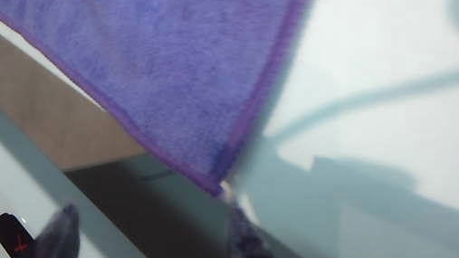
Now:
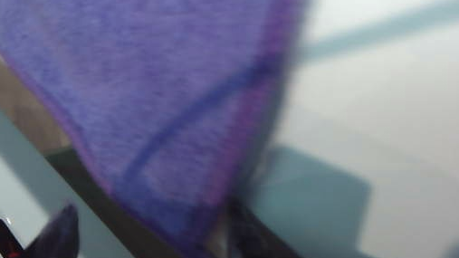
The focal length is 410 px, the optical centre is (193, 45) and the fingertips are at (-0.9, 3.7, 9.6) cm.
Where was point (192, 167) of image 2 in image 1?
[221, 120]
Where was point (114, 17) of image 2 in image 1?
[165, 25]
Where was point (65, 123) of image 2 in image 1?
[110, 107]
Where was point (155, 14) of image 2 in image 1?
[198, 23]
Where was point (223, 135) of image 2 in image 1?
[246, 97]
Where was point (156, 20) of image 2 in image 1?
[198, 27]
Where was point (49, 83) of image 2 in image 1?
[96, 79]
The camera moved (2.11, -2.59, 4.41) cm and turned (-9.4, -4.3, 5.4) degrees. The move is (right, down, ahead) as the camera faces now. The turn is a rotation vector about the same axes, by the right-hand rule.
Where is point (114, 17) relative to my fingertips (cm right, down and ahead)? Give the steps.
Same point in image 1: (165, 25)
Lens distortion: small
Corrected for the turn = (165, 25) rotated by (9.4, 4.3, -5.4) degrees = (191, -42)
Disparity in x = 191 - 114 = 77 px
Pixels from centre = 191 - 193 = -2 px
Depth = (focal length * move right - pixels from centre * move ahead) / disparity = (410 * 2.11 - (-2) * 4.41) / 77 = (865.1 - (-8.82)) / 77 = 873.92 / 77 = 11.3 cm
Right of the camera = (x - centre x) * depth / focal length = (114 - 193) * 11.3 / 410 = -2.2 cm
Down from the camera = (y - centre y) * depth / focal length = (17 - 45) * 11.3 / 410 = -0.8 cm
Offset = (right, down, depth) - fingertips = (-2.2, -0.8, 11.3) - (-0.9, 3.7, 9.6) = (-1.3, -4.5, 1.7) cm
Between the fingers? no
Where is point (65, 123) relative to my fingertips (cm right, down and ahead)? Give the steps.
Same point in image 1: (110, 107)
Lens distortion: small
Corrected for the turn = (110, 107) rotated by (9.4, 4.3, -5.4) degrees = (145, 45)
Disparity in x = 145 - 65 = 80 px
Pixels from centre = 145 - 193 = -48 px
Depth = (focal length * move right - pixels from centre * move ahead) / disparity = (410 * 2.11 - (-48) * 4.41) / 80 = (865.1 - (-211.68)) / 80 = 1076.78 / 80 = 13.5 cm
Right of the camera = (x - centre x) * depth / focal length = (65 - 193) * 13.5 / 410 = -4.2 cm
Down from the camera = (y - centre y) * depth / focal length = (123 - 45) * 13.5 / 410 = 2.6 cm
Offset = (right, down, depth) - fingertips = (-4.2, 2.6, 13.5) - (-0.9, 3.7, 9.6) = (-3.3, -1.1, 3.9) cm
Between the fingers? no
